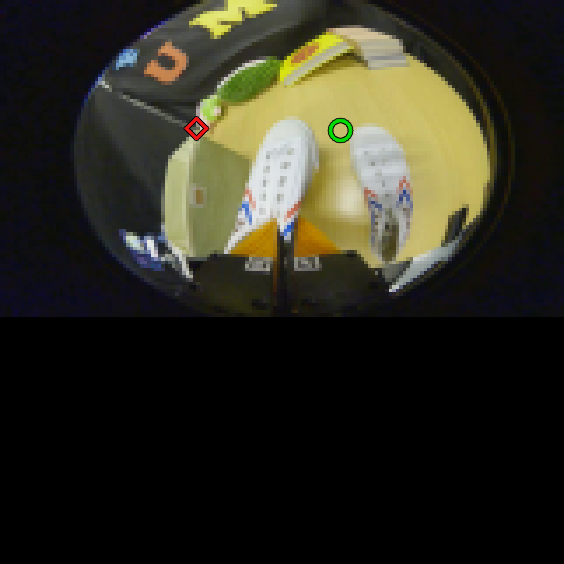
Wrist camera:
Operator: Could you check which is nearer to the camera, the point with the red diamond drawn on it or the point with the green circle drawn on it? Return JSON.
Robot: {"value": "point with the green circle drawn on it"}
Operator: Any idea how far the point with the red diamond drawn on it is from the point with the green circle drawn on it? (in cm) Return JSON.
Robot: {"value_cm": 117.5}
